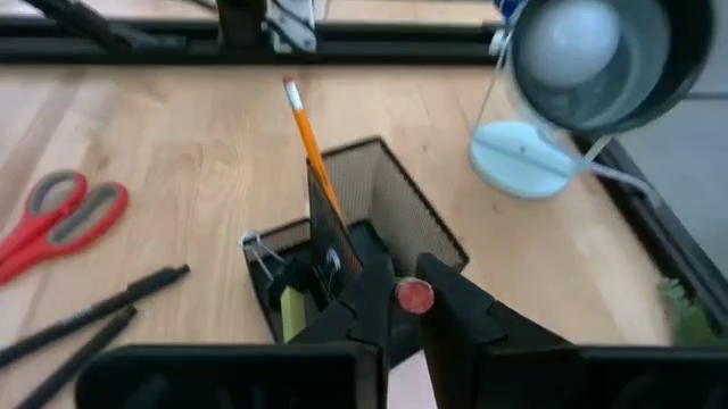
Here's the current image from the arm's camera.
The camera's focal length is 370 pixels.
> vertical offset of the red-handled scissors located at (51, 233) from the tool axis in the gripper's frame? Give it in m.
For the arm to point straight at the red-handled scissors located at (51, 233), its up/down shift in the gripper's own frame is 0.060 m down.
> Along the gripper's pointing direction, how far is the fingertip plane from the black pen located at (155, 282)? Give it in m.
The black pen located at (155, 282) lies ahead of the gripper tips, along the gripper axis, by 0.130 m.
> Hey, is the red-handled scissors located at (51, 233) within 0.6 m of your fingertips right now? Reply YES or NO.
YES
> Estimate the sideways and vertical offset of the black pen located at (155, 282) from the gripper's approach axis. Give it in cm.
To center the black pen located at (155, 282) on the tool axis, the gripper moves 16.2 cm left and 8.7 cm down.
